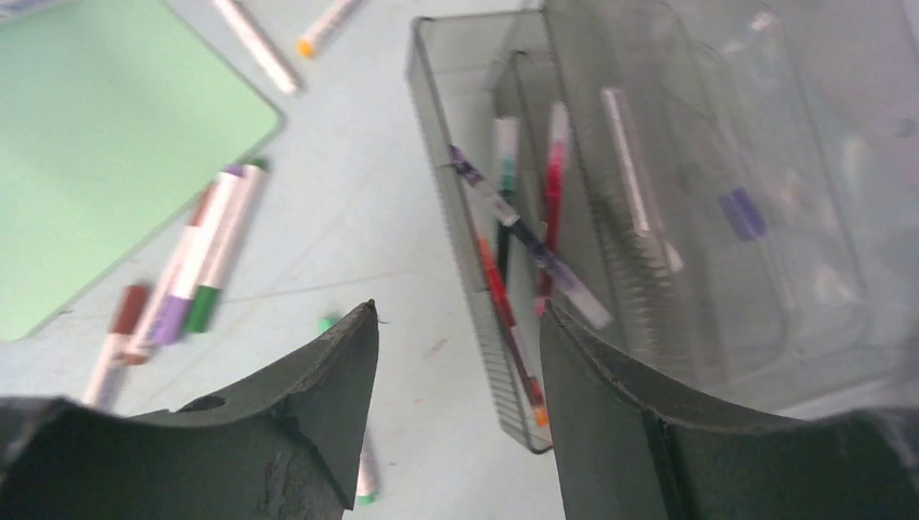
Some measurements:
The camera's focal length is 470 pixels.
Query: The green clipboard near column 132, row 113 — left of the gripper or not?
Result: yes
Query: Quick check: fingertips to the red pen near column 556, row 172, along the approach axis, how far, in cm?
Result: roughly 15.3 cm
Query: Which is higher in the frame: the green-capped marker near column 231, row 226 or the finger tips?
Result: the green-capped marker near column 231, row 226
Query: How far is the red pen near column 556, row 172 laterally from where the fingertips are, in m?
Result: 0.062 m right
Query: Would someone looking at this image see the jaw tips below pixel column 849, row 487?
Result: no
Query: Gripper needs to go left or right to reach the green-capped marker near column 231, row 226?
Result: left
